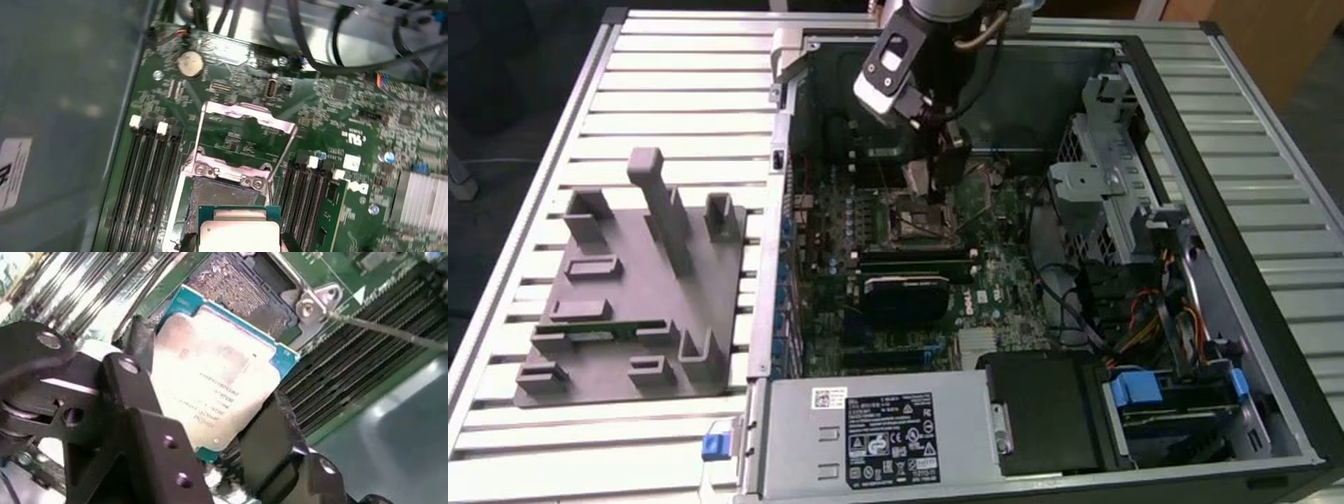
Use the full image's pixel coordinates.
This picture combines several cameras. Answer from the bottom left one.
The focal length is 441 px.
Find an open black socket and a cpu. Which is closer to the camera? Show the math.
Open black socket: pixel (245, 280), depth ≈ 19.8 cm
Cpu: pixel (208, 380), depth ≈ 14.8 cm
Comparison: 14.8 < 19.8
Closer to the camera: cpu
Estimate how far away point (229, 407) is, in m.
0.153
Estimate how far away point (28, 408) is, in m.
0.103
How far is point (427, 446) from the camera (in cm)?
19.4
